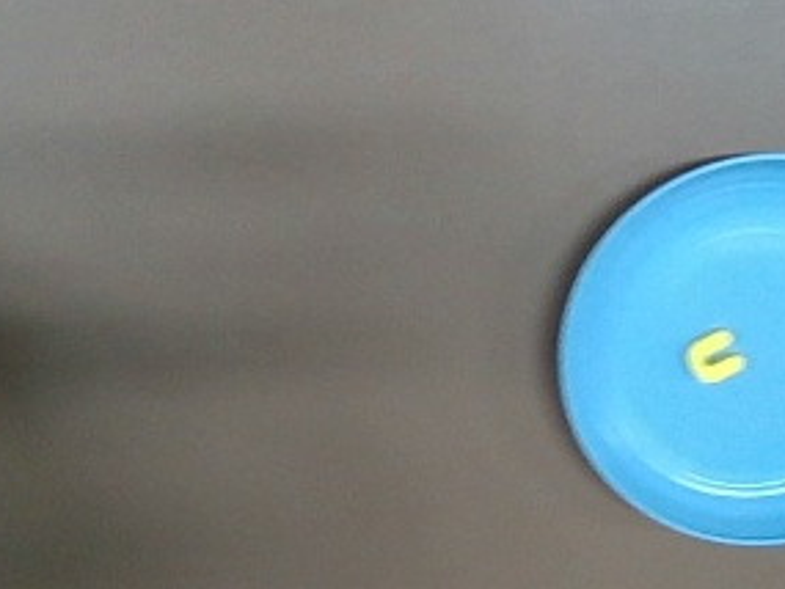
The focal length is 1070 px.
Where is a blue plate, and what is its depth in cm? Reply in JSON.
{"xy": [769, 337], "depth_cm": 52.9}
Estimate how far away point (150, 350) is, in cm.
55.0
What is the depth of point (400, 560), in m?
0.572
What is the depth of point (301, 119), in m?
0.520
